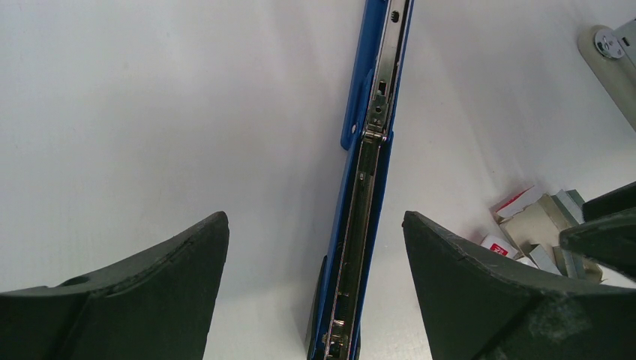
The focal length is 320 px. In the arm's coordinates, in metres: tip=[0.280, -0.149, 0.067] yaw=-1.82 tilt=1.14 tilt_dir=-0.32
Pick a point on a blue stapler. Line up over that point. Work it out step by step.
Blue stapler: pixel (367, 129)
Spot straight below the gripper: (302, 232)
Gap right in the image ≈ 0.036 m
Gap up in the image ≈ 0.060 m
Image right, in the arm's axes = (cos(yaw), sin(yaw)) = (cos(-1.82), sin(-1.82)) = (-0.247, -0.969)
Image up, in the arm's axes = (-sin(yaw), cos(yaw)) = (0.969, -0.247)
Move = gap right · image right + gap up · image up = 0.036 · (-0.247, -0.969) + 0.060 · (0.969, -0.247) = (0.049, -0.050) m
Goal = tip + move = (0.280, -0.149) + (0.049, -0.050) = (0.329, -0.199) m
Length of the move = √(0.049² + (-0.050)²) = 0.070 m
Lined up already (within 0.02 m)? 0.070 ≥ 0.02, so no
